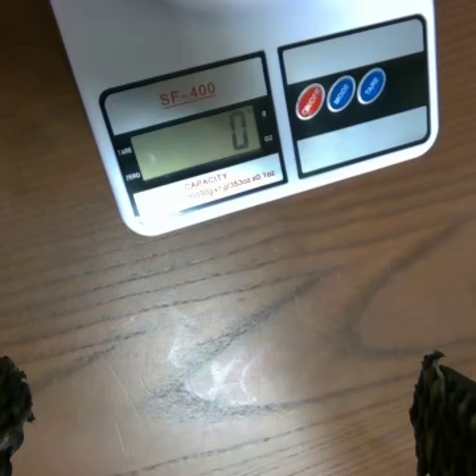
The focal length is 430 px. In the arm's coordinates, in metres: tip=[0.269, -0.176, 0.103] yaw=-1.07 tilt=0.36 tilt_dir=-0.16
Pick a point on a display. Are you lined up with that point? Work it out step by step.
Display: pixel (184, 146)
Going straight down, the gripper lands at: (168, 268)
Offset right in the picture ≈ 0.005 m
Offset up in the picture ≈ 0.057 m
Picture right, in the arm's axes = (cos(yaw), sin(yaw)) = (cos(-1.07), sin(-1.07)) = (0.480, -0.877)
Picture up, in the arm's axes = (-sin(yaw), cos(yaw)) = (0.877, 0.480)
Move = offset right × picture right + offset up × picture up = 0.005 × (0.480, -0.877) + 0.057 × (0.877, 0.480) = (0.052, 0.023) m
Target = tip + move = (0.269, -0.176) + (0.052, 0.023) = (0.321, -0.153) m
Length of the move = √(0.052² + 0.023²) = 0.057 m
Lined up (within 0.02 m)? 0.057 ≥ 0.02, so no
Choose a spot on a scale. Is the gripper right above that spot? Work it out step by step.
Scale: pixel (261, 98)
Going straight down, the gripper lands at: (168, 268)
Offset right in the picture ≈ 0.036 m
Offset up in the picture ≈ 0.076 m
Picture right, in the arm's axes = (cos(yaw), sin(yaw)) = (cos(-1.07), sin(-1.07)) = (0.480, -0.877)
Picture up, in the arm's axes = (-sin(yaw), cos(yaw)) = (0.877, 0.480)
Move = offset right × picture right + offset up × picture up = 0.036 × (0.480, -0.877) + 0.076 × (0.877, 0.480) = (0.084, 0.005) m
Target = tip + move = (0.269, -0.176) + (0.084, 0.005) = (0.353, -0.171) m
Length of the move = √(0.084² + 0.005²) = 0.084 m
Lined up (within 0.02 m)? 0.084 ≥ 0.02, so no
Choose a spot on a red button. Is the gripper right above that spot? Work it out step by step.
Red button: pixel (310, 101)
Going straight down, the gripper lands at: (168, 268)
Offset right in the picture ≈ 0.057 m
Offset up in the picture ≈ 0.076 m
Picture right, in the arm's axes = (cos(yaw), sin(yaw)) = (cos(-1.07), sin(-1.07)) = (0.480, -0.877)
Picture up, in the arm's axes = (-sin(yaw), cos(yaw)) = (0.877, 0.480)
Move = offset right × picture right + offset up × picture up = 0.057 × (0.480, -0.877) + 0.076 × (0.877, 0.480) = (0.094, -0.014) m
Target = tip + move = (0.269, -0.176) + (0.094, -0.014) = (0.363, -0.190) m
Length of the move = √(0.094² + (-0.014)²) = 0.095 m
Lined up (within 0.02 m)? 0.095 ≥ 0.02, so no
